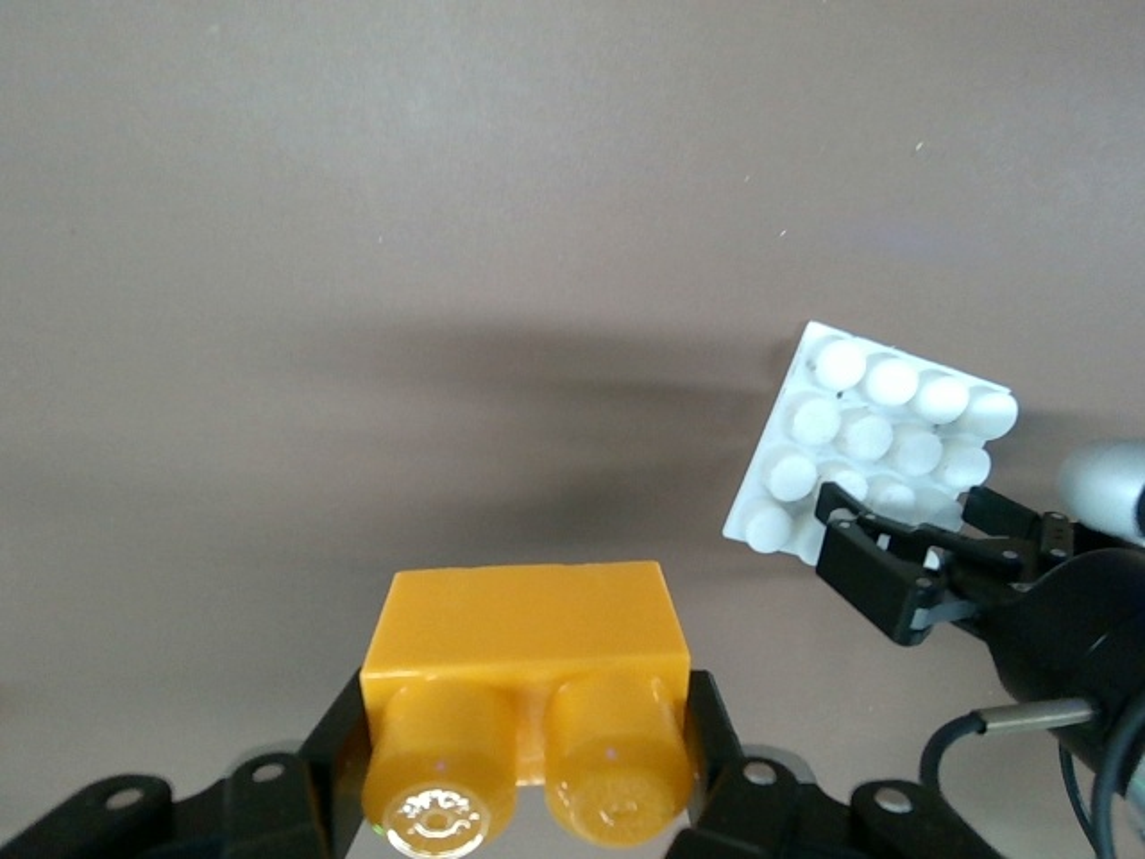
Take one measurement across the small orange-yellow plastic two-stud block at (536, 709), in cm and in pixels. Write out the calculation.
Actual size ≈ 6.1 cm
Edges: (368, 714), (683, 705)
Apparent size = √((683 - 368)² + (714 - 705)²) = 315 px
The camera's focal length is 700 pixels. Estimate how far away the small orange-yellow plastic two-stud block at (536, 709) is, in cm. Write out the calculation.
Distance = focal length × actual size / apparent size = 700 × 6.1 / 315 = 13.6 cm
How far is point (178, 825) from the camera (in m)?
0.10
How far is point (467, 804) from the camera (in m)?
0.12
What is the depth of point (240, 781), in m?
0.11
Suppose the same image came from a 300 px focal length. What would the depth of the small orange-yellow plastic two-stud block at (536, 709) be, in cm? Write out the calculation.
Distance = focal length × actual size / apparent size = 300 × 6.1 / 315 = 5.8 cm
